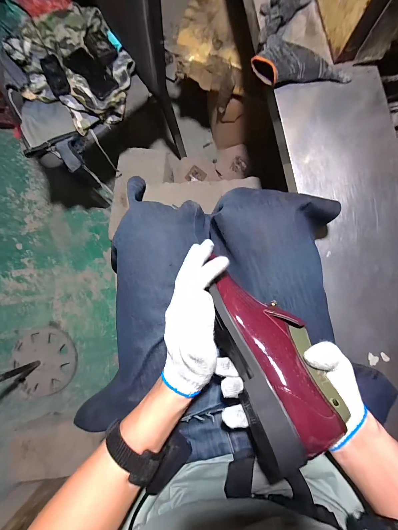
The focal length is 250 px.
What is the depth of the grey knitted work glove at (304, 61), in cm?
48.2
